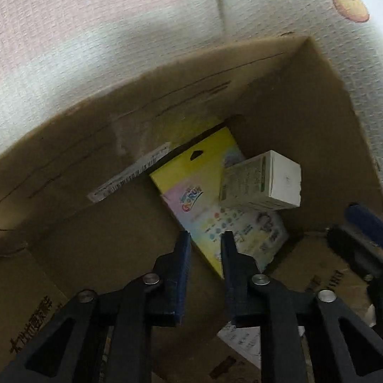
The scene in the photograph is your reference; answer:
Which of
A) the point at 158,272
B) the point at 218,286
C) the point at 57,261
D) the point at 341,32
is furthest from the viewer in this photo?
the point at 218,286

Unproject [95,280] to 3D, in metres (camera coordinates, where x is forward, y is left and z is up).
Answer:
(0.209, 0.106, -0.098)

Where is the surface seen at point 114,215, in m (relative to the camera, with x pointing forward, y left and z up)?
(0.227, 0.084, -0.026)

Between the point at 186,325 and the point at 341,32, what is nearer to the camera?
the point at 341,32

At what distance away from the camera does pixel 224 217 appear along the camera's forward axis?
9.92 inches

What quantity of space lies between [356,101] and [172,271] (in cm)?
20.6

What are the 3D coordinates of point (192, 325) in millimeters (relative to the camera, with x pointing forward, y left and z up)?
(242, 2, -171)

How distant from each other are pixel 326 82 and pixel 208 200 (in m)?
0.174

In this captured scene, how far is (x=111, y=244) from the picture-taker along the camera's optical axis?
0.726ft

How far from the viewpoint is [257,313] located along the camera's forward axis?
0.207 ft

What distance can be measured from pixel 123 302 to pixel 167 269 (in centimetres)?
2.7

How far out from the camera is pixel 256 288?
71 mm

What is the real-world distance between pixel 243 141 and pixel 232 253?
0.185 metres

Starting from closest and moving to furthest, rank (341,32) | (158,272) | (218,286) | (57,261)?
1. (158,272)
2. (341,32)
3. (57,261)
4. (218,286)

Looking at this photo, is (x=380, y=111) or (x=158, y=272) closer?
(x=158, y=272)

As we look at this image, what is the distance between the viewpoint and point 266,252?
26.8cm

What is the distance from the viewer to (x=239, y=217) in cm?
25.8

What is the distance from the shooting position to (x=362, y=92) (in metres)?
0.139

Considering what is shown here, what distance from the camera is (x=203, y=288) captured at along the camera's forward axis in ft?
0.831

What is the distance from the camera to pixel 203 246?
9.54 inches

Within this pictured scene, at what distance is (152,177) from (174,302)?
0.170 meters

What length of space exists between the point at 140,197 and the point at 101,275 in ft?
0.325
